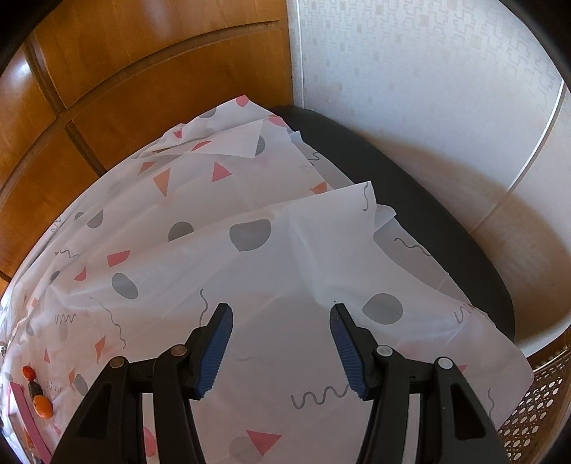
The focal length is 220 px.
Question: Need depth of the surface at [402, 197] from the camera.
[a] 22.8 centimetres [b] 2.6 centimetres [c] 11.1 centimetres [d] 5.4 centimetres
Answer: [a] 22.8 centimetres

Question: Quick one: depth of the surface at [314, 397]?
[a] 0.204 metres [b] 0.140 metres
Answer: [b] 0.140 metres

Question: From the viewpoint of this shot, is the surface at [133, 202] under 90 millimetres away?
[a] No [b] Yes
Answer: [a] No

